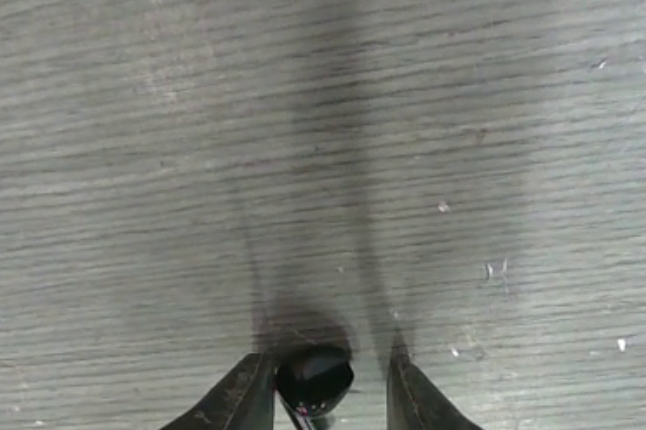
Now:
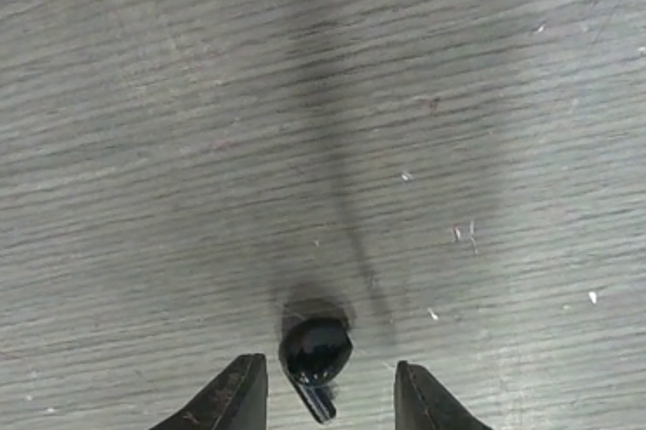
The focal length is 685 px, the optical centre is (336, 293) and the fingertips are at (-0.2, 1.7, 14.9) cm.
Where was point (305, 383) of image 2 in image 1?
[302, 413]
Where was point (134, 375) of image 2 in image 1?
[132, 392]
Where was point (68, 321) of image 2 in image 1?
[67, 332]
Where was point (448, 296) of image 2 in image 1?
[471, 334]
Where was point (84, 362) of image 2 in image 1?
[79, 376]
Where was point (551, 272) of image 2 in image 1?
[581, 316]
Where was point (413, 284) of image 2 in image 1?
[437, 319]
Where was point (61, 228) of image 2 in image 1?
[70, 235]
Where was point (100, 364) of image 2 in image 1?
[96, 379]
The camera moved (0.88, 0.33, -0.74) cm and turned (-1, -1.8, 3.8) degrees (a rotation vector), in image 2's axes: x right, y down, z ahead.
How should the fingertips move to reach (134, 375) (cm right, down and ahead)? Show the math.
Match in image 1: (132, 392)
Lens distortion: small
Corrected for the turn = (132, 392) rotated by (1, 1.8, -3.8) degrees = (162, 391)
Parallax in x = 162 - 134 = 28 px
Pixels from centre = 162 - 336 = -174 px
Depth = (focal length * move right - pixels from centre * move ahead) / parallax = (685 * 0.88 - (-174) * (-0.74)) / 28 = (602.8 - 128.76) / 28 = 474.04 / 28 = 16.9 cm
Right of the camera = (x - centre x) * depth / focal length = (134 - 336) * 16.9 / 685 = -5.0 cm
Down from the camera = (y - centre y) * depth / focal length = (375 - 293) * 16.9 / 685 = 2.0 cm
Offset = (right, down, depth) - fingertips = (-5.0, 2.0, 16.9) - (-0.2, 1.7, 14.9) = (-4.8, 0.3, 2.0) cm
Between the fingers? maybe
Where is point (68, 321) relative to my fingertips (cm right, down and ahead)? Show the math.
Match in image 1: (67, 332)
Lens distortion: small
Corrected for the turn = (67, 332) rotated by (1, 1.8, -3.8) degrees = (95, 336)
Parallax in x = 95 - 68 = 27 px
Pixels from centre = 95 - 336 = -241 px
Depth = (focal length * move right - pixels from centre * move ahead) / parallax = (685 * 0.88 - (-241) * (-0.74)) / 27 = (602.8 - 178.34) / 27 = 424.46 / 27 = 15.7 cm
Right of the camera = (x - centre x) * depth / focal length = (68 - 336) * 15.7 / 685 = -6.1 cm
Down from the camera = (y - centre y) * depth / focal length = (321 - 293) * 15.7 / 685 = 0.6 cm
Offset = (right, down, depth) - fingertips = (-6.1, 0.6, 15.7) - (-0.2, 1.7, 14.9) = (-5.9, -1.1, 0.8) cm
Between the fingers? no
